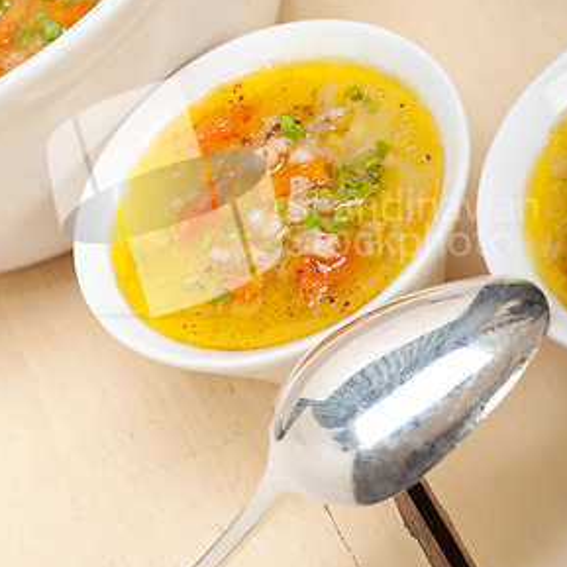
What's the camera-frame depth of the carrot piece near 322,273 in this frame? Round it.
0.47 m
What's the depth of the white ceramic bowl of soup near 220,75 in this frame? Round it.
0.52 m
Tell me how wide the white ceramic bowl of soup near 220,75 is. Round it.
0.12 m
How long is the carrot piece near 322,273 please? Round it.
0.02 m
